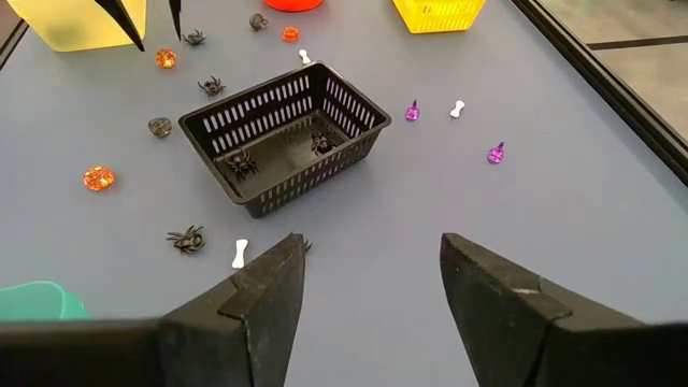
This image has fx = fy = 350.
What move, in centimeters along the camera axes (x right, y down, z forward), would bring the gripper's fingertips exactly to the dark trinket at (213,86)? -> (-15.8, -14.1, 29.6)
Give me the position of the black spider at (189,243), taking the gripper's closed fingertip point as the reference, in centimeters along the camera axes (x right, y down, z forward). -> (-13.5, 2.3, 17.9)
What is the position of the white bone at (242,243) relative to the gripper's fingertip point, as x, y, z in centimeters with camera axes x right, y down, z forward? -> (-9.1, 2.3, 18.0)
